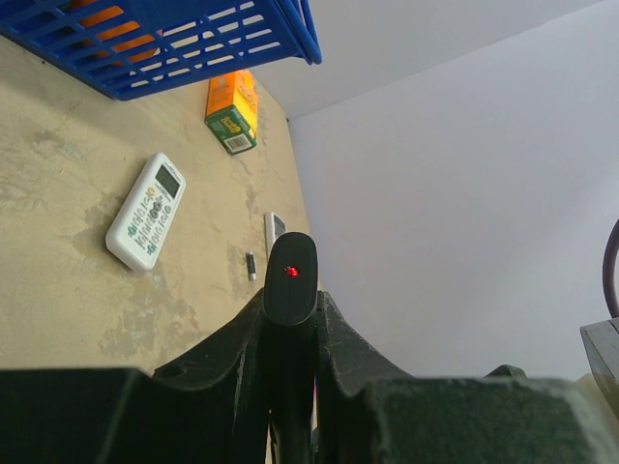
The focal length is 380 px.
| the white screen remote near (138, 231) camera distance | 32.7 cm |
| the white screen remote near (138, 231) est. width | 4.9 cm |
